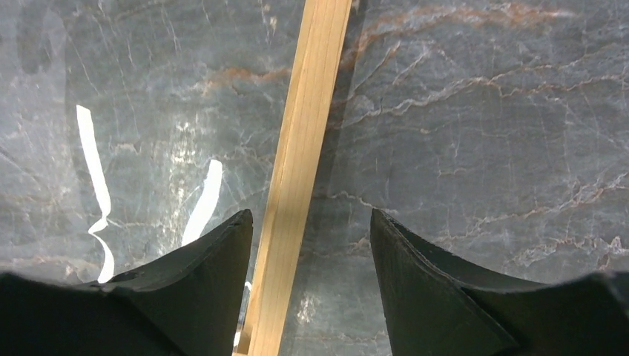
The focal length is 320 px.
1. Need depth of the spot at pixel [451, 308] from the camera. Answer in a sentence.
The distance between the lens and the spot at pixel [451, 308] is 63mm.
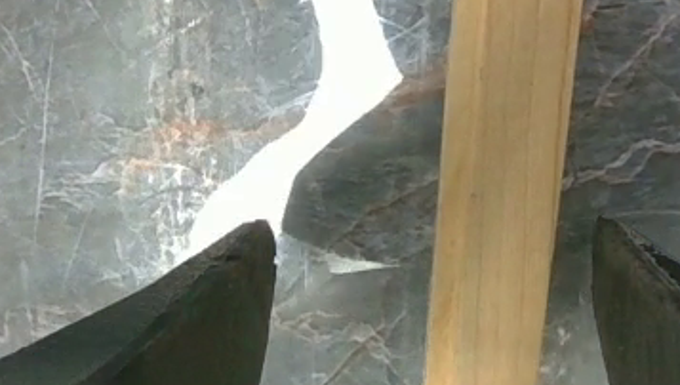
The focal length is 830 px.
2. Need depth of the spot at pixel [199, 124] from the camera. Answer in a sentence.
The distance between the lens and the spot at pixel [199, 124] is 160mm.
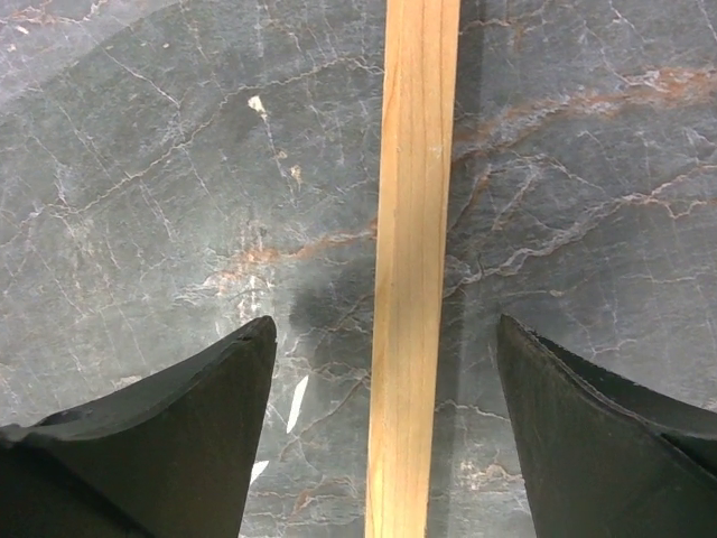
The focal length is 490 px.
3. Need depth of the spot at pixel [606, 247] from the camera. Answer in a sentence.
The distance between the lens and the spot at pixel [606, 247] is 140mm.
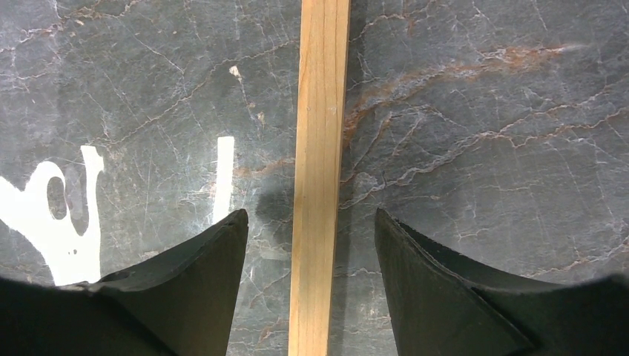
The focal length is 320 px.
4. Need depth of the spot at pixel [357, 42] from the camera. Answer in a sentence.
The distance between the lens and the spot at pixel [357, 42] is 142mm.
